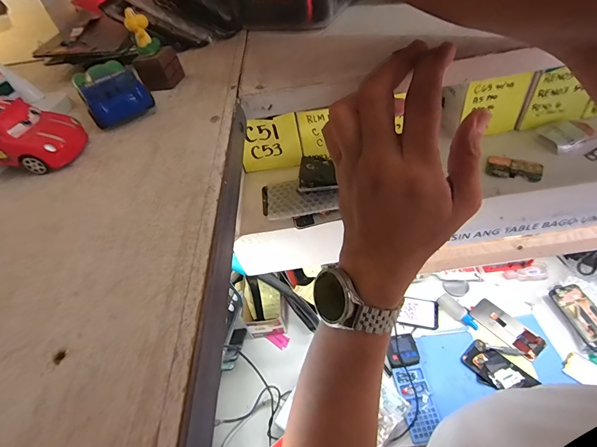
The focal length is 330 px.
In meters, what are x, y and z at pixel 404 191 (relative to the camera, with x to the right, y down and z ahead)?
(0.068, -0.020, 0.209)

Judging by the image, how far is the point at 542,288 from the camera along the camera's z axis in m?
0.859

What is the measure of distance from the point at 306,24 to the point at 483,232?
1.215 feet

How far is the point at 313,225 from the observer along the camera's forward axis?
442mm

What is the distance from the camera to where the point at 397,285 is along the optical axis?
0.246m

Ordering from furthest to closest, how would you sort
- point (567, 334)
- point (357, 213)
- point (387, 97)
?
point (567, 334) > point (357, 213) > point (387, 97)

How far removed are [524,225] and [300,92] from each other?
414 millimetres

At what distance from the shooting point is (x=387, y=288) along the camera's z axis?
248 millimetres

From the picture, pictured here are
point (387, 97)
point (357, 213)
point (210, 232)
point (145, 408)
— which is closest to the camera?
point (145, 408)

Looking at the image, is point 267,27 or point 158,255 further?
point 267,27

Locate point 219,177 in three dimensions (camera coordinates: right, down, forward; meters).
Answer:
(-0.040, -0.024, 0.171)

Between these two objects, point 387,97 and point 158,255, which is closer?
point 158,255

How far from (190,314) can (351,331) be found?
0.568 feet

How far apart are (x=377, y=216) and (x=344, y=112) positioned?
0.240ft

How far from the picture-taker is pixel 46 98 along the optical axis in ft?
0.838

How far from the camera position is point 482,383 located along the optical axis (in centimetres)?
73.9

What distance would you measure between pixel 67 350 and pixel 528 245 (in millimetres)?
560

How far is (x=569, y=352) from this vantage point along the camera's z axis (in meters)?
0.755

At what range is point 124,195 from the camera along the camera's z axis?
17.8 cm

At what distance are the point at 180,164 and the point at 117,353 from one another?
106 millimetres

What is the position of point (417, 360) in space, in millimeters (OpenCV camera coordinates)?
(280, 321, 775)

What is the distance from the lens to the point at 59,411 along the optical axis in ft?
0.348

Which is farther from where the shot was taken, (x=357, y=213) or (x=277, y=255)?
(x=277, y=255)
